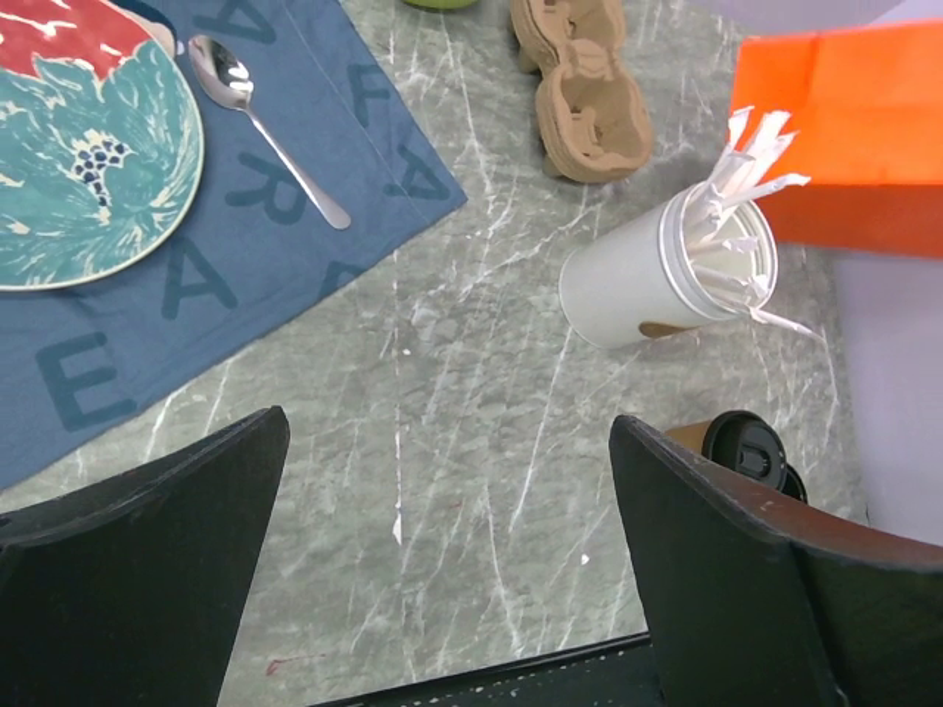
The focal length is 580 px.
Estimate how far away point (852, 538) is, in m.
0.076
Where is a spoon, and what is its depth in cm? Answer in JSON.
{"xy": [221, 72], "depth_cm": 42.6}
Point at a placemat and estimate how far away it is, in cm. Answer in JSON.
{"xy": [93, 352], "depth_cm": 37.2}
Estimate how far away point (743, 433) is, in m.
0.475
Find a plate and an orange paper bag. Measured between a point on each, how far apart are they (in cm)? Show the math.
Plate: pixel (99, 114), depth ≈ 38.8 cm
Orange paper bag: pixel (859, 89), depth ≈ 45.8 cm
Gap in the image plane ≈ 56.7 cm
Depth gap = 45.8 − 38.8 = 7.0 cm
Straight-line distance = √(gap in the image plane² + depth gap²) = √(56.7² + 7.0²) = 57.1 cm
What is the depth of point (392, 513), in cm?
44.7
